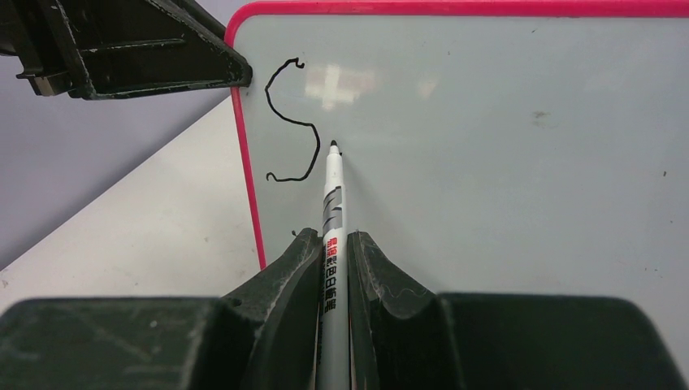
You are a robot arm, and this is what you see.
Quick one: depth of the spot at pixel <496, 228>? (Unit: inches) 6.8 inches
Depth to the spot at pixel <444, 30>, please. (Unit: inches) 5.7 inches
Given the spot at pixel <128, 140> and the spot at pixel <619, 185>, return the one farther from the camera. the spot at pixel <128, 140>
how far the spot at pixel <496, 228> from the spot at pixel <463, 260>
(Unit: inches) 1.0 inches
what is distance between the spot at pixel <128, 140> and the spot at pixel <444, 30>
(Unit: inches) 22.2 inches
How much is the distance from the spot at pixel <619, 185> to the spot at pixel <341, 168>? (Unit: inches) 4.6 inches
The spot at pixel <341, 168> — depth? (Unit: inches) 6.3 inches
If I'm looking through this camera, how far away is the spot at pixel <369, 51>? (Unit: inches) 6.3 inches
